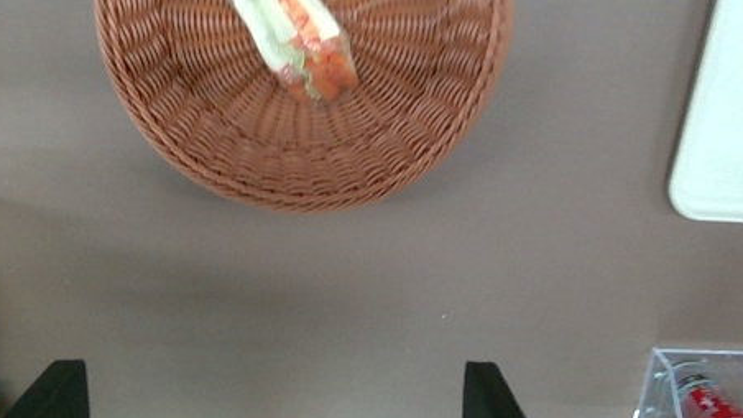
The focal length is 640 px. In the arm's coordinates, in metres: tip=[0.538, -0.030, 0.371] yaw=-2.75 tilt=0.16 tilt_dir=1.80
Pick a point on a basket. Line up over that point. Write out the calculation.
Basket: pixel (161, 78)
Going straight down, the gripper lands at: (320, 97)
Gap right in the image ~ -0.123 m
Gap up in the image ~ 0.011 m
Image right, in the arm's axes = (cos(yaw), sin(yaw)) = (cos(-2.75), sin(-2.75)) = (-0.924, -0.382)
Image up, in the arm's axes = (-sin(yaw), cos(yaw)) = (0.382, -0.924)
Move = gap right * image right + gap up * image up = -0.123 * (-0.924, -0.382) + 0.011 * (0.382, -0.924) = (0.118, 0.037) m
New position = tip + move = (0.538, -0.030) + (0.118, 0.037) = (0.656, 0.007) m
Length of the move = sqrt(0.118**2 + 0.037**2) = 0.124 m
Lined up before moving (within 0.02 m)? 0.124 >= 0.02, so no
